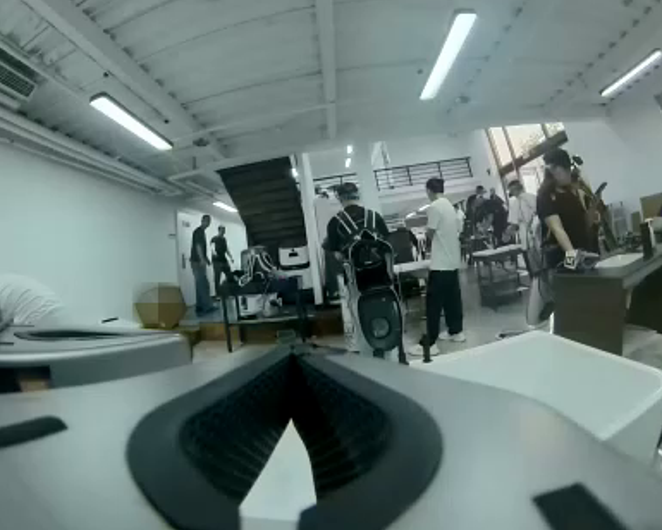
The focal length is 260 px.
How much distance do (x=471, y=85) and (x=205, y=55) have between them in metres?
3.038

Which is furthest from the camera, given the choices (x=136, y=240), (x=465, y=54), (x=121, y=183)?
(x=136, y=240)

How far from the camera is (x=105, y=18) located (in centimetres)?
84.4

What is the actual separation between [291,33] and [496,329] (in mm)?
3422

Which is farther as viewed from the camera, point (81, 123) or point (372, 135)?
point (372, 135)

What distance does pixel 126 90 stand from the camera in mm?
1621

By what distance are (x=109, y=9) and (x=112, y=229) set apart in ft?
9.701

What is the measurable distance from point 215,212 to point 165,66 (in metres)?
3.872

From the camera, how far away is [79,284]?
235.9 centimetres

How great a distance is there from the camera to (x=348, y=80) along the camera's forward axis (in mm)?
2318

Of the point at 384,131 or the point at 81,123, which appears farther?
the point at 384,131

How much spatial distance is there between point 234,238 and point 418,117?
435.7 centimetres

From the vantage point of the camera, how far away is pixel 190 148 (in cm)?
311.6

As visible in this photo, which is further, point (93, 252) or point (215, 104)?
point (93, 252)

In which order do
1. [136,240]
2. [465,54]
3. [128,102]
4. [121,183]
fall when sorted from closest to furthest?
1. [128,102]
2. [465,54]
3. [121,183]
4. [136,240]

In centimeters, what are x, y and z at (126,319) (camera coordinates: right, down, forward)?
(-294.7, 92.8, 315.1)

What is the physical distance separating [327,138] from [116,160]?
2.891 meters

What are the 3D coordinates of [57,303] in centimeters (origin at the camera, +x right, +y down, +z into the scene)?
(-303.4, 61.1, 202.7)

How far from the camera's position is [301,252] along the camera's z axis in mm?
4284

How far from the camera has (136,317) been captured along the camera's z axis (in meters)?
3.370

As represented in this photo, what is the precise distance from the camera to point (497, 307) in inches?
128.38

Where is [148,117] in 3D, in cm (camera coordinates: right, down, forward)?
(-203.6, -160.2, 215.5)

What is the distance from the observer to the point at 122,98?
67.68 inches
